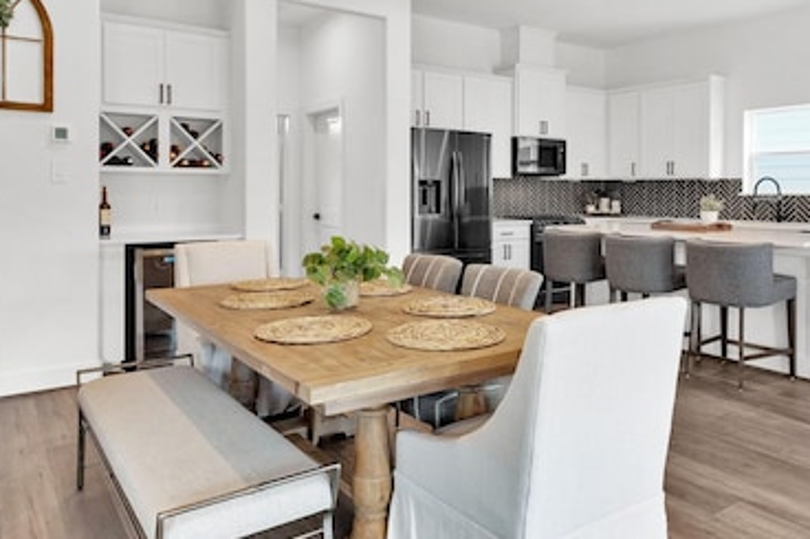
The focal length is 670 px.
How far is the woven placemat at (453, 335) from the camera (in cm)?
193.9
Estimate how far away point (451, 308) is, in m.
2.410
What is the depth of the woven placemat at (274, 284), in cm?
289.8
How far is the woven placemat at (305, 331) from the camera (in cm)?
202.1
